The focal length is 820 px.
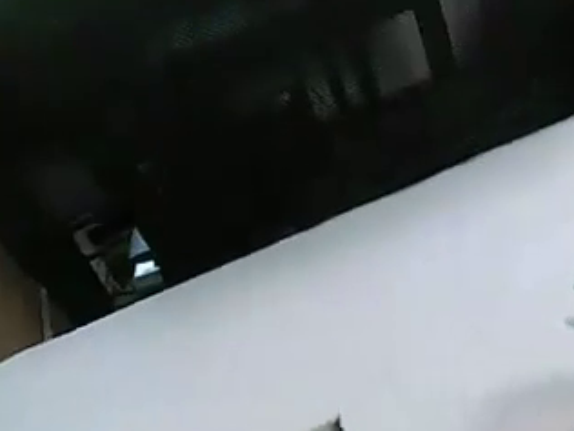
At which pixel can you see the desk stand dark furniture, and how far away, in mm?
[271, 10], 556 mm

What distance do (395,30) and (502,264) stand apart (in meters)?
0.233

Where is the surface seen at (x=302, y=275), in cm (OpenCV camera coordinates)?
(0.9, 3.6, 49.9)

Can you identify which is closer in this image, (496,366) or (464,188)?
(496,366)

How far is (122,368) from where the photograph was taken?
482 millimetres

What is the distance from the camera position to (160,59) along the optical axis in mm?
572

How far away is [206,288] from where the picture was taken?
0.524 meters

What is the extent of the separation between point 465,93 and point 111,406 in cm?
37.7

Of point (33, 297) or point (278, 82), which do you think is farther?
point (33, 297)

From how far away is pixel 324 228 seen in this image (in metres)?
0.537

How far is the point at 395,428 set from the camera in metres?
0.365

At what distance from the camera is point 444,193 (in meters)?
0.521

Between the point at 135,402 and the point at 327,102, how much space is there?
0.286 m

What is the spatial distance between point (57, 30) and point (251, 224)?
0.756ft

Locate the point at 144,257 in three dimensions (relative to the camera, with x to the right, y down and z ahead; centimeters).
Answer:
(-13.3, 4.0, 79.6)

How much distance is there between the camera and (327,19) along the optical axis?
57.7 cm

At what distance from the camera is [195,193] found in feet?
2.237

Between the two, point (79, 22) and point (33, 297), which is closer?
point (79, 22)
